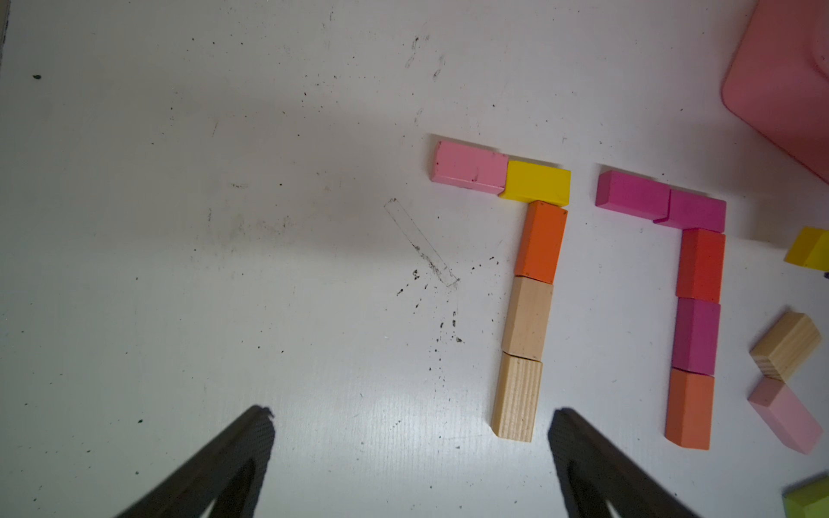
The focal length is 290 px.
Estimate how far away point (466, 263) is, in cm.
24.4
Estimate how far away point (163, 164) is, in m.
0.217
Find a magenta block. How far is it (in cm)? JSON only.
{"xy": [631, 195], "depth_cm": 25.2}
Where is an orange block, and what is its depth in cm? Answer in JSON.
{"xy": [542, 236], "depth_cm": 23.9}
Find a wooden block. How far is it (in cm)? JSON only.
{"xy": [519, 376], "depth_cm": 23.2}
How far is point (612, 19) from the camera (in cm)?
27.4
